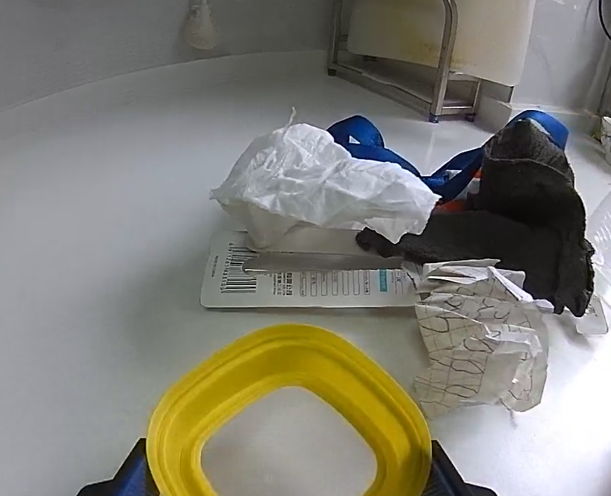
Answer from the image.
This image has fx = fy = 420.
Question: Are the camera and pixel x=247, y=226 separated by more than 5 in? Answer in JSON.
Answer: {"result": true}

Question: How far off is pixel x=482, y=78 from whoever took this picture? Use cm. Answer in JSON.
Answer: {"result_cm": 39.9}

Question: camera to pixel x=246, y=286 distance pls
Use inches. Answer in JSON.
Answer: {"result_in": 8.0}

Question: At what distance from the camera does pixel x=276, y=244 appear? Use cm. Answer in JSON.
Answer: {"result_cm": 21.8}

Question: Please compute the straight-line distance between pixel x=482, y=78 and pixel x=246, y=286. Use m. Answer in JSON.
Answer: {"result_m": 0.360}

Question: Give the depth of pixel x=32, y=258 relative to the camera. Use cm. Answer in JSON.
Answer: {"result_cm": 22.9}

